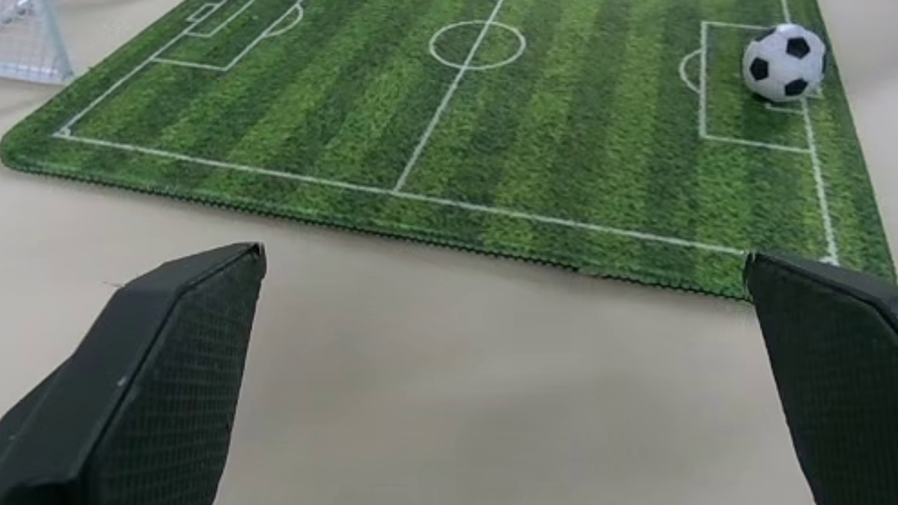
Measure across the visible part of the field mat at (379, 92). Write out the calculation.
Real span: about 23.4 cm
Opposite edges: (101, 61), (859, 146)
Span in the image = sqrt((859 - 101)^2 + (146 - 61)^2) = 763 px
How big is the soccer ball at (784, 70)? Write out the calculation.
Real span: about 2.3 cm
Opposite edges: (784, 24), (784, 102)
Span in the image = 102 - 24 = 78 px
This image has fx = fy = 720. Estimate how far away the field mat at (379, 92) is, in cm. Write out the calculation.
Depth = focal length * real span / span in the image = 720 * 23.4 / 763 = 22.1 cm
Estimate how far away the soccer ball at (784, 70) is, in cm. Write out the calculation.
Depth = focal length * real span / span in the image = 720 * 2.3 / 78 = 21.2 cm
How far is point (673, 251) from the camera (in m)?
0.16
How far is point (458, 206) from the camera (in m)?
0.17
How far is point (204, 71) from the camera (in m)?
0.23
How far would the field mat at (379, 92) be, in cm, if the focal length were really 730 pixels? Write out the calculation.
Depth = focal length * real span / span in the image = 730 * 23.4 / 763 = 22.4 cm
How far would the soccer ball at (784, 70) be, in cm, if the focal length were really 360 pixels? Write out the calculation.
Depth = focal length * real span / span in the image = 360 * 2.3 / 78 = 10.6 cm
